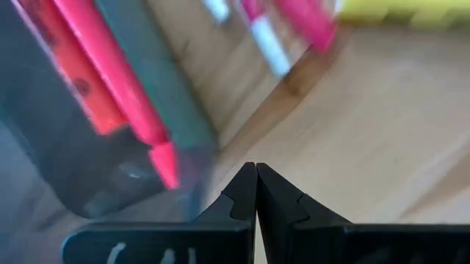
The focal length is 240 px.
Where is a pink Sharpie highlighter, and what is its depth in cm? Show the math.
Pixel: (81, 14)
Opposite edges: (112, 95), (137, 80)
Span in pixels = sqrt((137 - 112)^2 + (95 - 80)^2) = 29 px
Actual span: about 1.5 cm
Distance = focal length * actual span / span in pixels = 240 * 1.5 / 29 = 12.4 cm
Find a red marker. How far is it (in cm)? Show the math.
Pixel: (49, 28)
Opposite edges: (58, 69), (83, 52)
Span in pixels = sqrt((83 - 58)^2 + (69 - 52)^2) = 30 px
Actual span: about 1.5 cm
Distance = focal length * actual span / span in pixels = 240 * 1.5 / 30 = 12.0 cm
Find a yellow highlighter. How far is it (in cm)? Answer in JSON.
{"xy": [423, 14], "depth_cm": 9.8}
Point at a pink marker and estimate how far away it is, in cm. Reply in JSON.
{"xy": [255, 20], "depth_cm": 11.2}
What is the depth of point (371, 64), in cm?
11.7
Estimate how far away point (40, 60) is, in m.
0.140
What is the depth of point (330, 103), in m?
0.124
